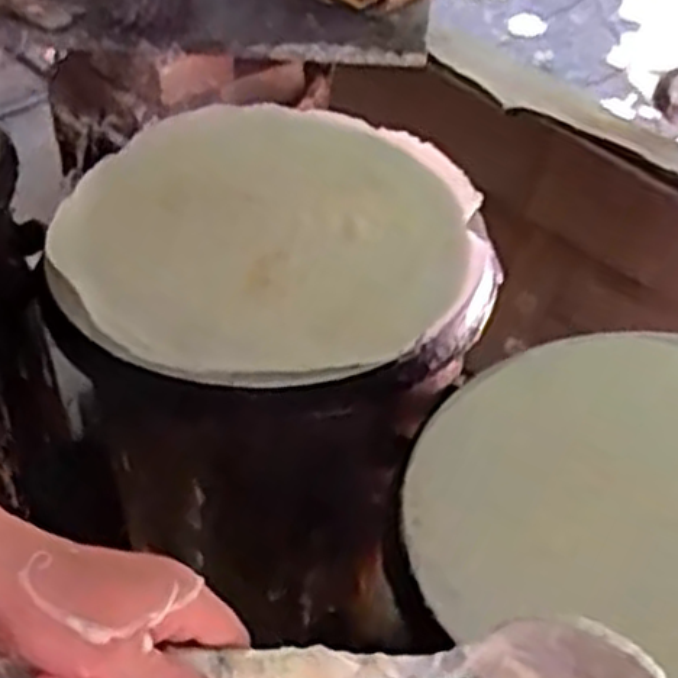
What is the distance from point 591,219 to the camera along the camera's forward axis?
5.728ft

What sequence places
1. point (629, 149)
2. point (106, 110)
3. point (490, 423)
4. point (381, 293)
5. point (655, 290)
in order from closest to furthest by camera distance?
point (490, 423)
point (381, 293)
point (106, 110)
point (629, 149)
point (655, 290)

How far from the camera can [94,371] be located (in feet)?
2.937

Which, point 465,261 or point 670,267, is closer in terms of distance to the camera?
point 465,261

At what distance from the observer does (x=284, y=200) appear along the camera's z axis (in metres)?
0.975

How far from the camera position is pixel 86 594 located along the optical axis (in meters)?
0.403

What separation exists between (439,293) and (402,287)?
0.105 feet

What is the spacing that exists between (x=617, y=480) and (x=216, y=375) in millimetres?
310

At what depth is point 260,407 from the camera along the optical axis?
0.815 m

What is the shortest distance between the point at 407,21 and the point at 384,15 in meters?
0.031

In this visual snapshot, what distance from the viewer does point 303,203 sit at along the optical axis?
96.6 centimetres

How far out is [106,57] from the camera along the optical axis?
1.245 metres

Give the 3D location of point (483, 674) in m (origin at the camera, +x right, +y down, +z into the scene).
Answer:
(0.065, 0.151, 0.460)

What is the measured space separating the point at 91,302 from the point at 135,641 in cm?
50.0

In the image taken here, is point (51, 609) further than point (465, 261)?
No

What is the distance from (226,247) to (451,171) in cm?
23.8

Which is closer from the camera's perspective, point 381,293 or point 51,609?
point 51,609

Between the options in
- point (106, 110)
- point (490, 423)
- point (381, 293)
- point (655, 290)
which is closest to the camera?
point (490, 423)

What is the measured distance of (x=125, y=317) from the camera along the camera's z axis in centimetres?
85.6

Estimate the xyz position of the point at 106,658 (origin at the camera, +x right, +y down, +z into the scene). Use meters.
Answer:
(-0.092, 0.127, 0.395)

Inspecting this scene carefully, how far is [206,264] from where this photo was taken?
0.925m

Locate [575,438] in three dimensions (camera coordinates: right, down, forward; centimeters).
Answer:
(17.5, 7.5, 78.5)

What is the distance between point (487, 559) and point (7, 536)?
379 millimetres
